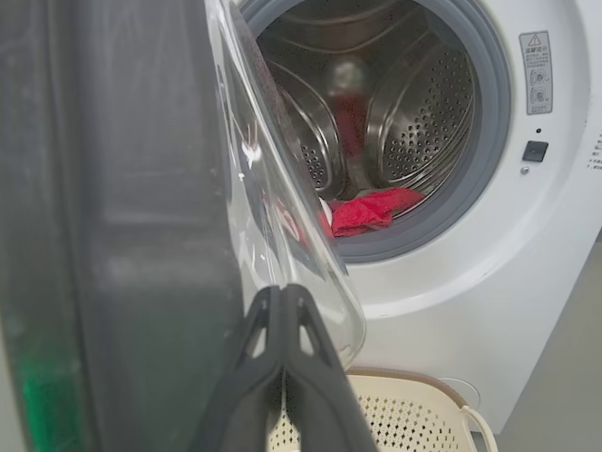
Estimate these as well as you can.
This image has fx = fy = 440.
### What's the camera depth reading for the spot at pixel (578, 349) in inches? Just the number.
36.7

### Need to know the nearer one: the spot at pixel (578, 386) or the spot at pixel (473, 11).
spot at pixel (473, 11)

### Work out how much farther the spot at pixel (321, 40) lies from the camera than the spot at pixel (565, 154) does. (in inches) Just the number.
12.3

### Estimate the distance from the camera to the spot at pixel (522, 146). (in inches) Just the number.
19.9

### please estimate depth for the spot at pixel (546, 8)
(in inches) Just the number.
17.4

